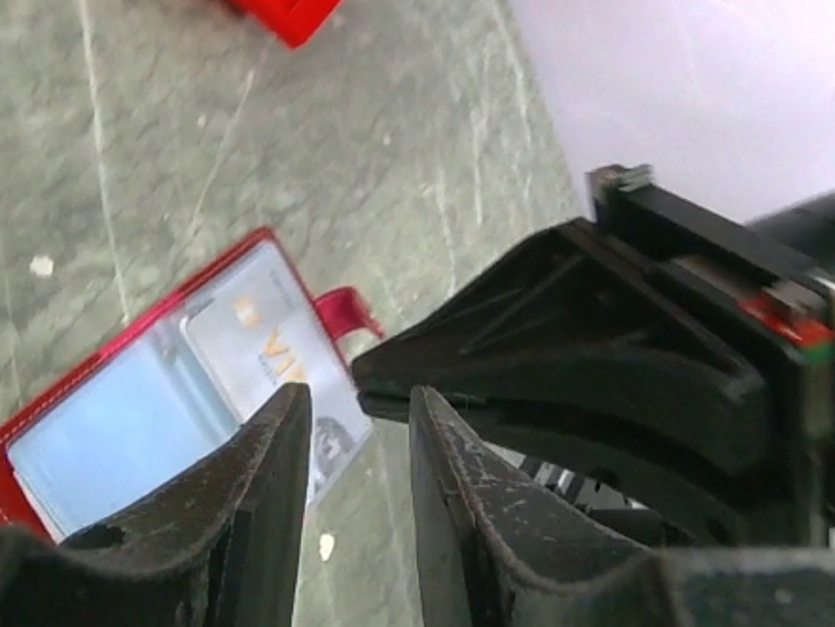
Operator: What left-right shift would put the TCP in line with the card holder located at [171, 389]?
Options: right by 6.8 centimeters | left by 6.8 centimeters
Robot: left by 6.8 centimeters
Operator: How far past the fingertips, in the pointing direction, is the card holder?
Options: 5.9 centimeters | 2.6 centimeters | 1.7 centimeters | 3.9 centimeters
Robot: 5.9 centimeters
